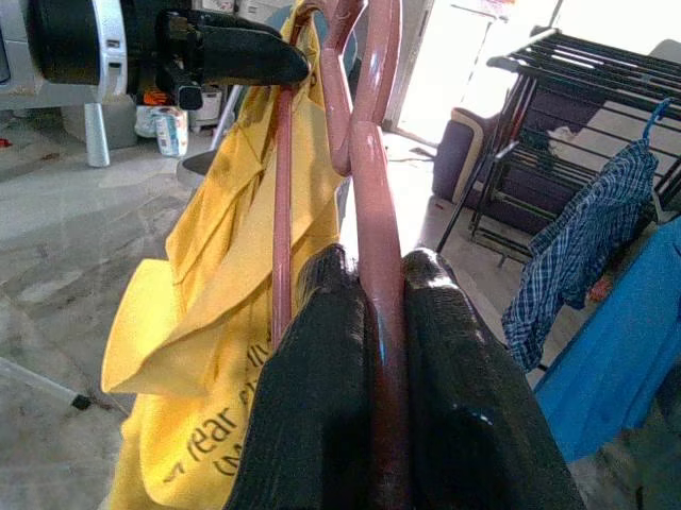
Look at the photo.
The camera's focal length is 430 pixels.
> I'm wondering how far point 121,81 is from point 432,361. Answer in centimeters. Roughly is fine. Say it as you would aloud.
twenty-one centimetres
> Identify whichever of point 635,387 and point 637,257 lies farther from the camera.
point 635,387
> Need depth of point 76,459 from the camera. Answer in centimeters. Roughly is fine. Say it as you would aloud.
eighty-three centimetres
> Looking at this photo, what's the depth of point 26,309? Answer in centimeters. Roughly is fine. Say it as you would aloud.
one hundred seven centimetres
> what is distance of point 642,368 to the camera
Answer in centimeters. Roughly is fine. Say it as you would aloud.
eighty-three centimetres
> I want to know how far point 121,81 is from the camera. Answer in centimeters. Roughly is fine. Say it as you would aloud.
twenty centimetres
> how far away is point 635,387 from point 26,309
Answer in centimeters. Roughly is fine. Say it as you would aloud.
one hundred forty centimetres
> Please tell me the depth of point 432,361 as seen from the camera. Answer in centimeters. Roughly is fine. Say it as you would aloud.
six centimetres
